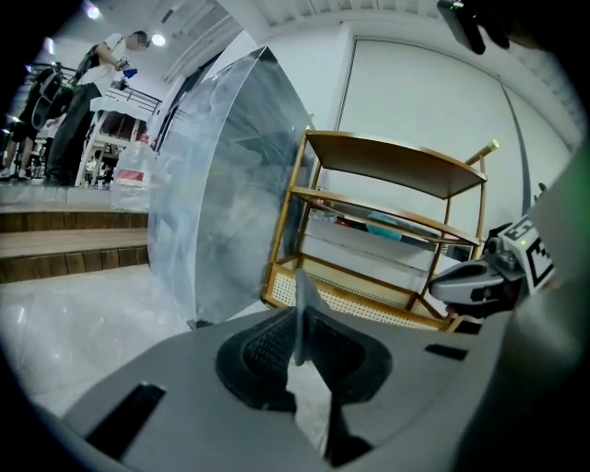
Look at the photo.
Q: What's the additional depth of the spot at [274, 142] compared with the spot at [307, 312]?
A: Around 26.3 cm, I think.
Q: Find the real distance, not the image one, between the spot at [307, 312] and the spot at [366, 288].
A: Around 65.1 cm, point to point.
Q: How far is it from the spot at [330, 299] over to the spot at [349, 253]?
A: 32.3 cm
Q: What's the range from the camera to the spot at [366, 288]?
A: I'd estimate 62.0 cm.
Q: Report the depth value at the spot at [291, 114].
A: 38.0 cm or so.
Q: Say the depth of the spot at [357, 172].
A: It's 61.8 cm away.
